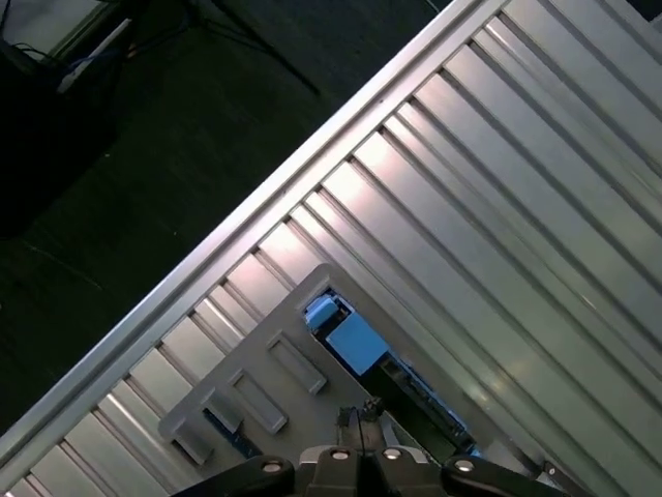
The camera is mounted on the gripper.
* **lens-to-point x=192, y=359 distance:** 35.8 cm
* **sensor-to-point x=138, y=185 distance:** 115.4 cm
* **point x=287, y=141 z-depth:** 116.3 cm
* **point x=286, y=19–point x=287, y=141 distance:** 37.1 cm
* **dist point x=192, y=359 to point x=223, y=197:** 85.2 cm
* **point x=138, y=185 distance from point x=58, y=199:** 23.2 cm
